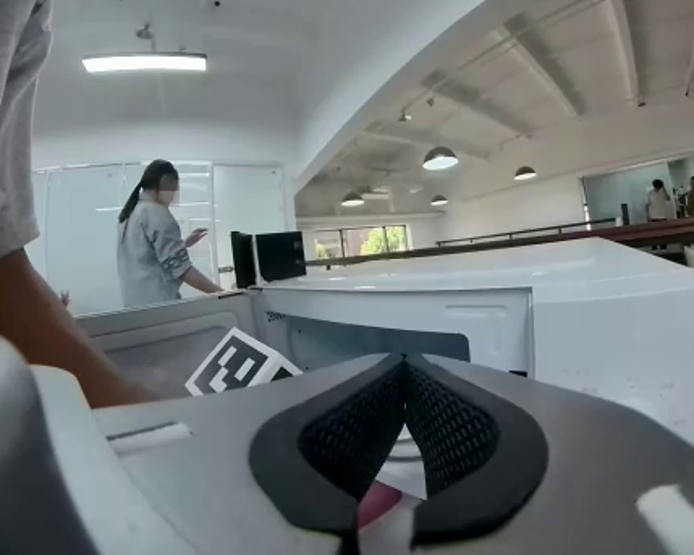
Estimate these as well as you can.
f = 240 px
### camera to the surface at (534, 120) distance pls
About 327.7 cm.

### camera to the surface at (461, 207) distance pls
About 460.0 cm.

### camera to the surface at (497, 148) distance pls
About 405.3 cm.

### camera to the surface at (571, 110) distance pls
About 271.4 cm.

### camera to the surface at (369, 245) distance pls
About 508.4 cm.

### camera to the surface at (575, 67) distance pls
About 183.5 cm.

